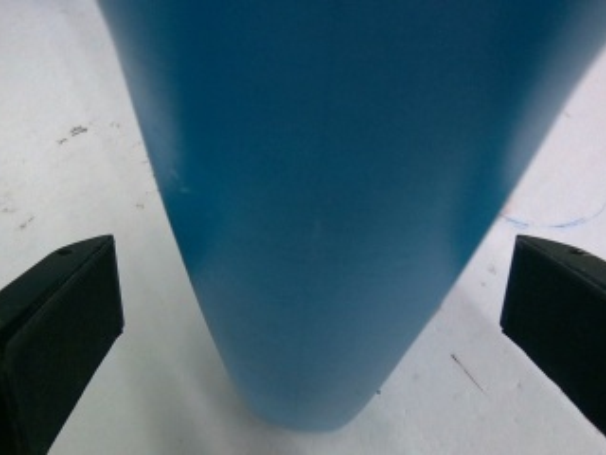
Which is nearer in depth, the point at (459, 285) or the point at (36, 141)? the point at (459, 285)
Say the depth of the point at (438, 361). 0.156 m
How far away does the point at (595, 433) sit from the point where this was shot? 0.145 m
